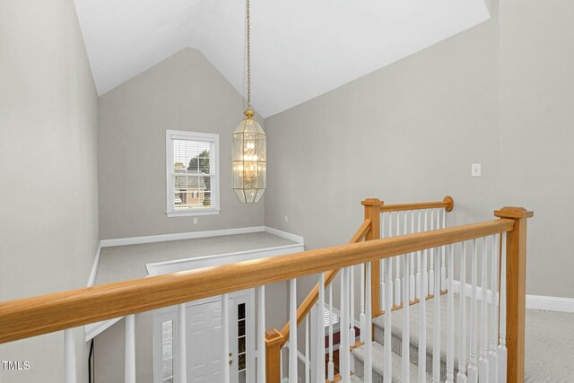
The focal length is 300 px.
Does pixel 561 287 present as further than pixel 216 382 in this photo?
No

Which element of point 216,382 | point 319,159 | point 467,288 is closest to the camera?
point 467,288

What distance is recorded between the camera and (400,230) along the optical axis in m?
3.31

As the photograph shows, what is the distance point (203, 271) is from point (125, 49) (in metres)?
4.11

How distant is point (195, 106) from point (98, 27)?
283 cm

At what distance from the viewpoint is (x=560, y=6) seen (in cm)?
229

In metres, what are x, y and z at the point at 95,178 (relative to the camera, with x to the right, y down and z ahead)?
(-2.76, -0.18, 4.37)

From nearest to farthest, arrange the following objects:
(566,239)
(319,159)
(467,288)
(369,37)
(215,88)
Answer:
(566,239) < (467,288) < (369,37) < (319,159) < (215,88)

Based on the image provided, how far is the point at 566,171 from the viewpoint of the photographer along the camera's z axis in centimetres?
233

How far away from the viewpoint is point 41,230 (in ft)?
4.99

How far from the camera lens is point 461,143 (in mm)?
2906

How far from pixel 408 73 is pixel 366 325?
3.12m

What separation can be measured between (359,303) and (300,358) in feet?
5.24

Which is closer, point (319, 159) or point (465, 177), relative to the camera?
point (465, 177)

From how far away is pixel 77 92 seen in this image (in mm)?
2682

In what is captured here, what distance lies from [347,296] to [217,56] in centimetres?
538

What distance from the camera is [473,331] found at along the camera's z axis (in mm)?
1350

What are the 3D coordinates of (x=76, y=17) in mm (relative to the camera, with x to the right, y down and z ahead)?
(-1878, -1554, 2705)

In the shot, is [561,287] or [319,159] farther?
[319,159]

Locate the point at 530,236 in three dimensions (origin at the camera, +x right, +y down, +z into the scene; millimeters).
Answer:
(2027, 373, 2521)

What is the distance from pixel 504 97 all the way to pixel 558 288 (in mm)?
1621

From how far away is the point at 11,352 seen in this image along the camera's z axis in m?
1.11

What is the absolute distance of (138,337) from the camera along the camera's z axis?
3.92 metres
